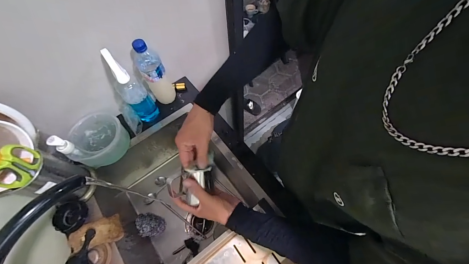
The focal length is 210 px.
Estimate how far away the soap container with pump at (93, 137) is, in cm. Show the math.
Opposite edges: (58, 152), (117, 118)
Actual size ~ 18.6 cm
Apparent size = sqrt((117 - 58)**2 + (152 - 118)**2) = 68 px
Distance from the camera = focal length * actual size / apparent size = 210 * 18.6 / 68 = 57.4 cm
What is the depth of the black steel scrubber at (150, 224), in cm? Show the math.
Opposite edges: (134, 224), (166, 224)
Actual size ~ 10.5 cm
Apparent size = 166 - 134 = 32 px
Distance from the camera = focal length * actual size / apparent size = 210 * 10.5 / 32 = 68.9 cm
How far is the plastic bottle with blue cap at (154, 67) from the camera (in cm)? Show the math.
Opposite edges: (134, 40), (172, 102)
Actual size ~ 21.6 cm
Apparent size = sqrt((172 - 134)**2 + (102 - 40)**2) = 73 px
Distance from the camera = focal length * actual size / apparent size = 210 * 21.6 / 73 = 62.1 cm
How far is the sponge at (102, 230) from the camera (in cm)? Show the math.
Opposite edges: (67, 241), (122, 225)
Actual size ~ 14.2 cm
Apparent size = sqrt((122 - 67)**2 + (241 - 225)**2) = 57 px
Distance from the camera = focal length * actual size / apparent size = 210 * 14.2 / 57 = 52.3 cm
